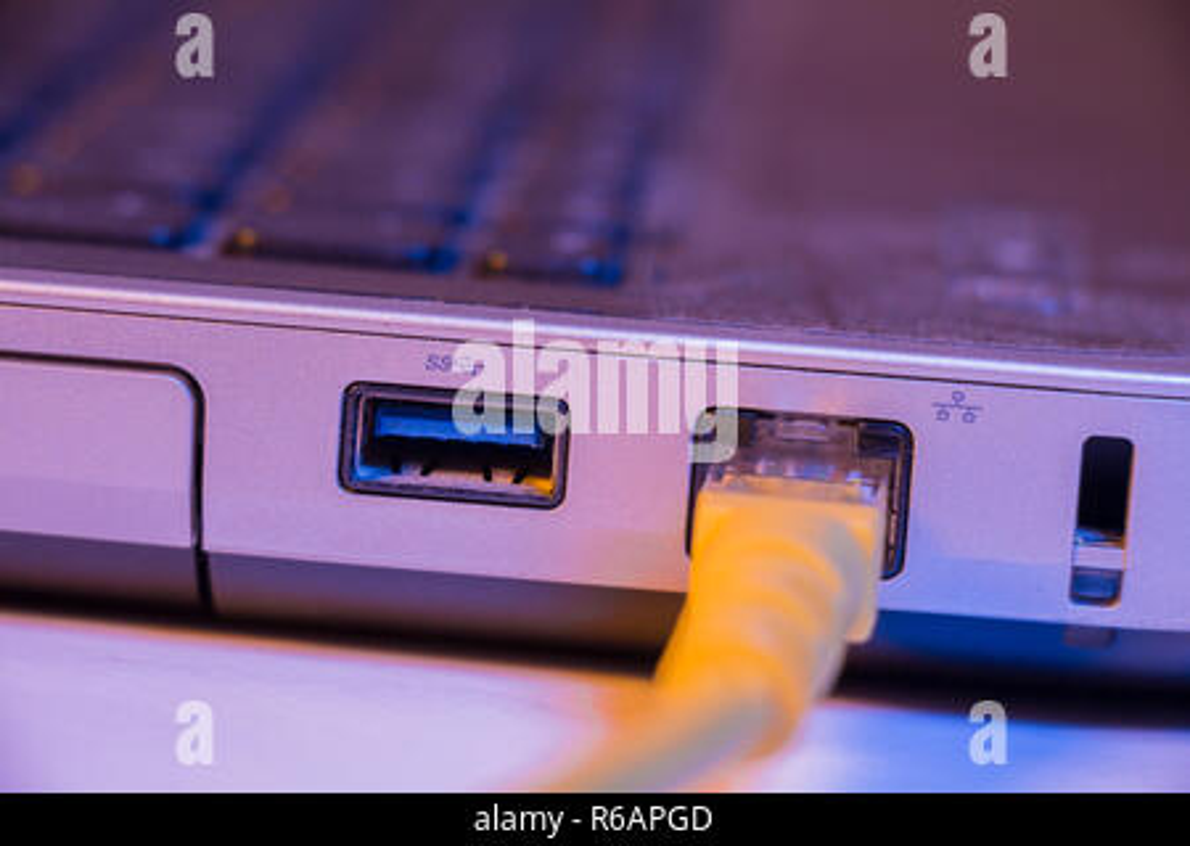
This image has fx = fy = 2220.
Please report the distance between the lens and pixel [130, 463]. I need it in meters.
0.151 m
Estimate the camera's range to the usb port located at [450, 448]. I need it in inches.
6.1 in
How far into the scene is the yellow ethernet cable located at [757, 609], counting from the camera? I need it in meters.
0.128 m
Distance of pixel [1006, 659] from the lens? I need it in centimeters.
15.2 cm
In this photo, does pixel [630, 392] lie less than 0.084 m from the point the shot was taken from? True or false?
False
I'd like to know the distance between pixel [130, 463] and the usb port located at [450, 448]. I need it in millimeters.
22 mm
